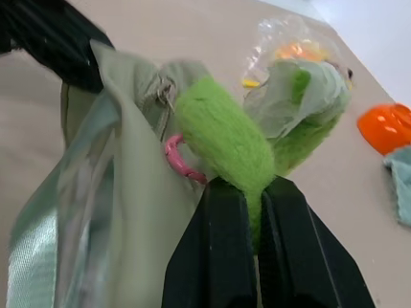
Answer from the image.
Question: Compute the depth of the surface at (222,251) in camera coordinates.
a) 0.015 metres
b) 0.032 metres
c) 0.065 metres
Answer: c)

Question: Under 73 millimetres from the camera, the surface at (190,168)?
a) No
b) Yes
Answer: a)

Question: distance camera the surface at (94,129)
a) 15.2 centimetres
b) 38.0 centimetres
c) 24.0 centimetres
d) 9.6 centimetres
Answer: a)

